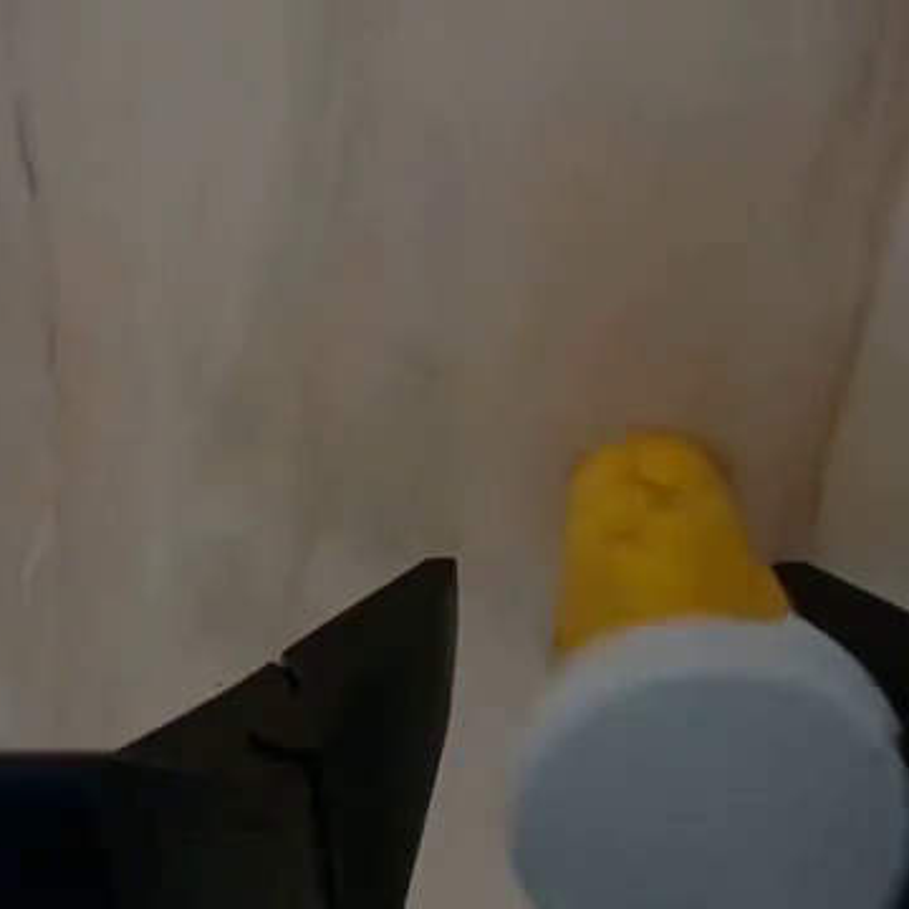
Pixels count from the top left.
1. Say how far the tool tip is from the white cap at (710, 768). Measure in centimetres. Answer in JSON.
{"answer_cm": 5.7}
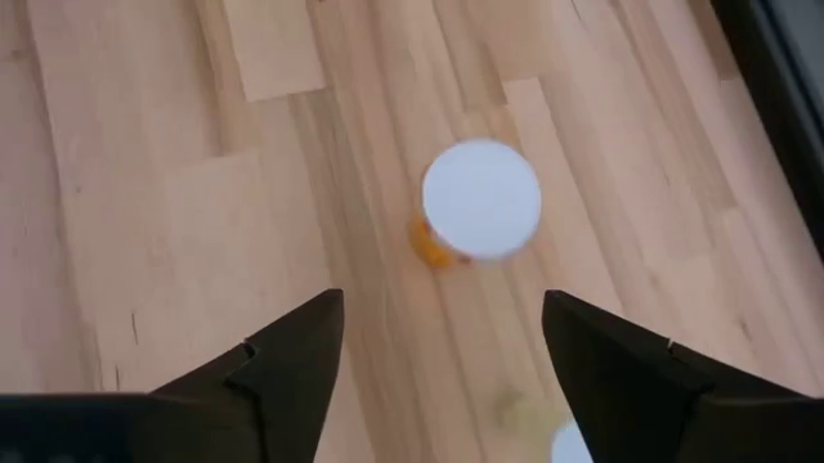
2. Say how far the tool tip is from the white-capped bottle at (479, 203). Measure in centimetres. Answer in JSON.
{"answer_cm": 5.5}
